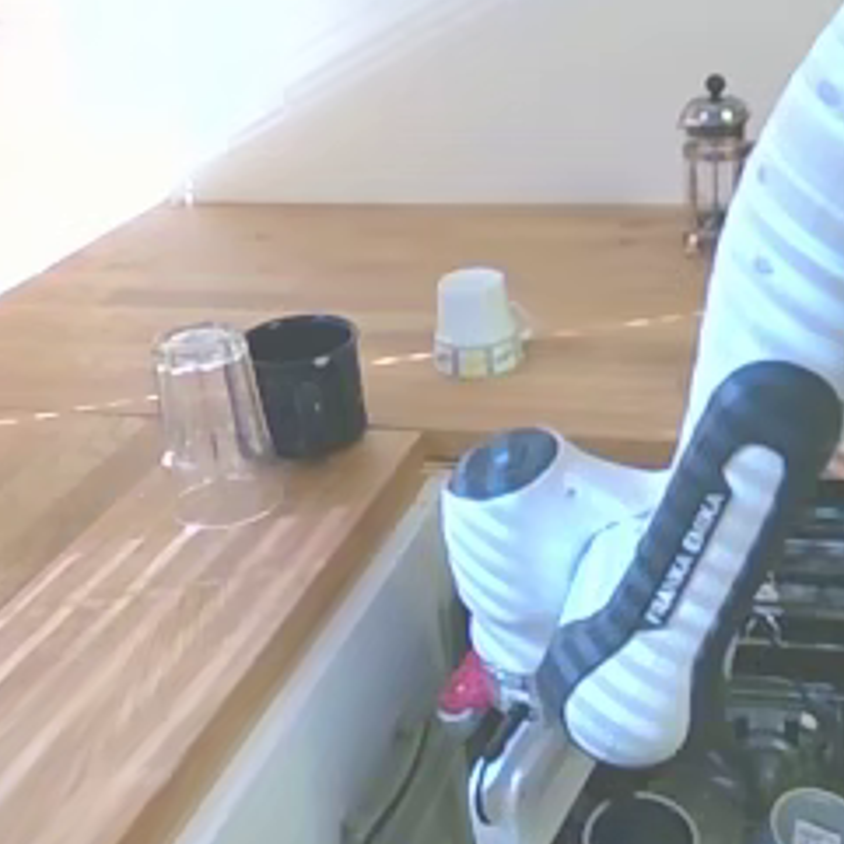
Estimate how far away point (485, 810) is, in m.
0.830
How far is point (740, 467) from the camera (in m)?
0.640
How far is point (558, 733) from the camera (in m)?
0.870
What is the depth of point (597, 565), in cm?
76.4
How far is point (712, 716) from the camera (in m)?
0.710
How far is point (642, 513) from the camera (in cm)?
78.1
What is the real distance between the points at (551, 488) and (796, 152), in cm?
25.4
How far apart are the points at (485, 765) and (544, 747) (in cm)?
4.8
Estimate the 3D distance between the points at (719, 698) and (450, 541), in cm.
18.4
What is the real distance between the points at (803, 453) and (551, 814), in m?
0.358
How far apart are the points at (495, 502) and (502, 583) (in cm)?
5.3
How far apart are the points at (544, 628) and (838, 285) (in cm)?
30.0
